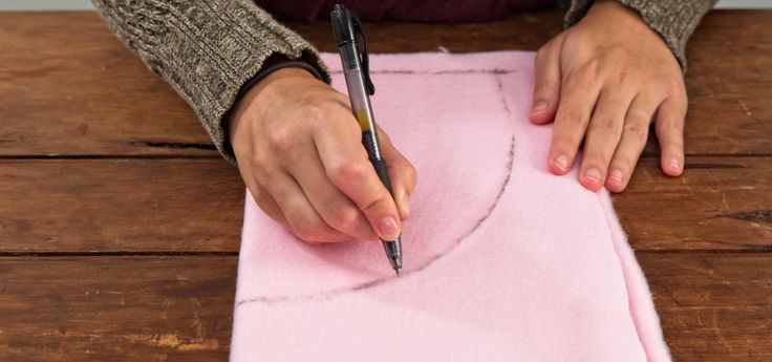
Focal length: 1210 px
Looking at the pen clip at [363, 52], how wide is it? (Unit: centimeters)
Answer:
About 0.5 centimeters
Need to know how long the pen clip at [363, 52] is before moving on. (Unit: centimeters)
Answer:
About 4.2 centimeters
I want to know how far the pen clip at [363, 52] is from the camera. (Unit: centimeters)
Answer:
About 59.7 centimeters
